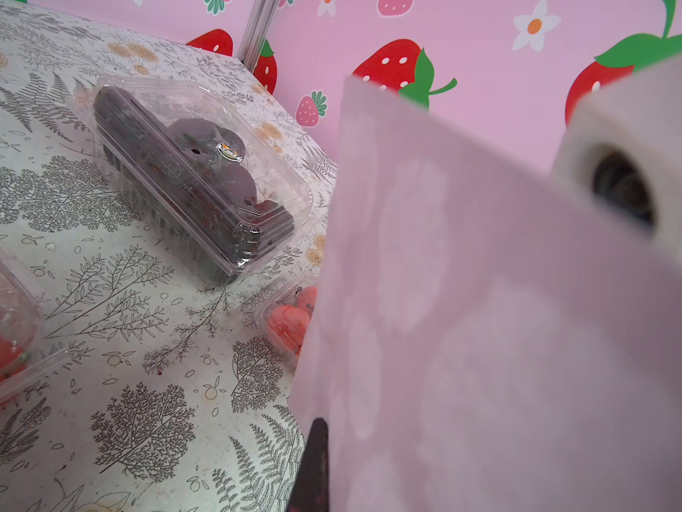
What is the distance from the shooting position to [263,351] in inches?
10.41

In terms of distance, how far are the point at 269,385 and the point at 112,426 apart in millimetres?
111

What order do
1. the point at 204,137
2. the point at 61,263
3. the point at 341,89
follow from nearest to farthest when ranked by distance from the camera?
the point at 61,263
the point at 204,137
the point at 341,89

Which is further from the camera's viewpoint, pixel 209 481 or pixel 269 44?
pixel 269 44

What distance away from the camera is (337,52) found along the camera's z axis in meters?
0.619

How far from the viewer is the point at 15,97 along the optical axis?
0.272 metres

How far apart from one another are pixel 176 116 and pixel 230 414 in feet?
0.846

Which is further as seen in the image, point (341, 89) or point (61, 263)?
point (341, 89)

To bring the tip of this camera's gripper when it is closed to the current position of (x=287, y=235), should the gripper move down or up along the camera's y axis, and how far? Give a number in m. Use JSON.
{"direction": "up", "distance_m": 0.072}

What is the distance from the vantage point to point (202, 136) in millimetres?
269

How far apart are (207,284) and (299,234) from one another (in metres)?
0.155

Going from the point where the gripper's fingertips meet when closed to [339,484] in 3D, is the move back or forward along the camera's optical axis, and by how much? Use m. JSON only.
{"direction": "back", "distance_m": 0.029}

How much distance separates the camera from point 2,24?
0.318 m

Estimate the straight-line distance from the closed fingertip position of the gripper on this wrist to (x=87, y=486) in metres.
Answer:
0.167

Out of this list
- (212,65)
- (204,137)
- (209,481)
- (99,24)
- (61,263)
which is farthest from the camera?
(212,65)

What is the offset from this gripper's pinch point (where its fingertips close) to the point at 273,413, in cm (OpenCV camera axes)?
(-5.4, 7.2, 14.3)

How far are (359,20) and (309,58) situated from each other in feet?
0.432

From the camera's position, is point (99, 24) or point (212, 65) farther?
point (212, 65)

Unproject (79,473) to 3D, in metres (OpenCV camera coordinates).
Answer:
(-0.149, 0.116, 0.154)

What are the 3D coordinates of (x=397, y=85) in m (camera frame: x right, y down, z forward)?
(0.110, -0.316, 0.584)

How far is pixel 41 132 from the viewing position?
0.875ft

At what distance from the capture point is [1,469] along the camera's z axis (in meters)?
0.139

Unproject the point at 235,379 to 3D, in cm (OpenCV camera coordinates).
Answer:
(-8.9, 9.8, 23.5)

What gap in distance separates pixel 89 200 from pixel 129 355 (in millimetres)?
146

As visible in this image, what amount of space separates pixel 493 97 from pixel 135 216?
571 millimetres

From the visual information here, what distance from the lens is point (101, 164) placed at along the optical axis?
0.283 meters

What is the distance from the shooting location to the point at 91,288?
0.213 m
